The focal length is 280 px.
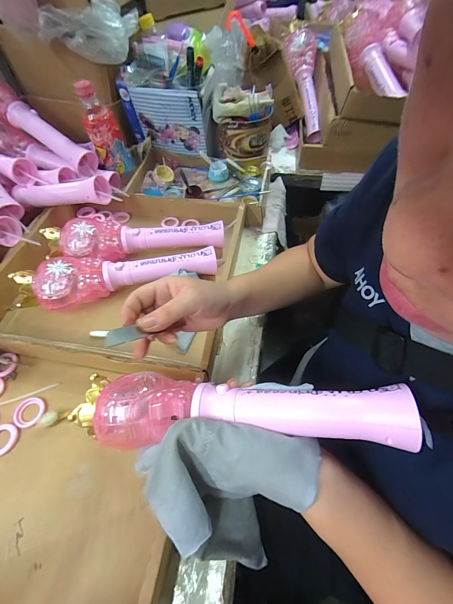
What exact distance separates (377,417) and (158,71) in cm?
71.4

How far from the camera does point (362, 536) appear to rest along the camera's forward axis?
0.219 metres

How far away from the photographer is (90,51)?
49.4 centimetres

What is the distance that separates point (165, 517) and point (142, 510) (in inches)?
3.48

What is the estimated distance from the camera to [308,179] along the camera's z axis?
0.686 m

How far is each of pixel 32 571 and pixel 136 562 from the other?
0.105 meters

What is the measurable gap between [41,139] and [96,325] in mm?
401

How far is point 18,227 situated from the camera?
49.1 centimetres

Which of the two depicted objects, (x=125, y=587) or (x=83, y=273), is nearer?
(x=125, y=587)

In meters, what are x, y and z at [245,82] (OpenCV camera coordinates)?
(0.046, -0.526, 0.663)

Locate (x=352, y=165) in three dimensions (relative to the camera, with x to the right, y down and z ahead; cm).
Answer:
(29.6, -32.1, 65.1)

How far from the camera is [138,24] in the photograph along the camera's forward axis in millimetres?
561

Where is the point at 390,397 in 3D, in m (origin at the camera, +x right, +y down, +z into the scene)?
(0.130, 0.075, 0.219)

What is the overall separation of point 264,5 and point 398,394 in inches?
56.69

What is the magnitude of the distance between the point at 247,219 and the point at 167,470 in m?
0.459

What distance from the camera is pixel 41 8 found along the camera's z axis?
0.449 m

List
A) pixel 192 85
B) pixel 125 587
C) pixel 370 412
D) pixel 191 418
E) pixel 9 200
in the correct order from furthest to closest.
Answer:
pixel 192 85, pixel 9 200, pixel 125 587, pixel 191 418, pixel 370 412

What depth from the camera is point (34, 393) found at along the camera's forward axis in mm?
381

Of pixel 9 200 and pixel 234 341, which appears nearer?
pixel 234 341

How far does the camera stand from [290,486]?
213 millimetres

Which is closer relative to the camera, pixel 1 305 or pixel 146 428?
pixel 146 428

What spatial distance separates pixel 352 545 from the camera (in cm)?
21.9

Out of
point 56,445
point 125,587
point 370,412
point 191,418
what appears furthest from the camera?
point 56,445
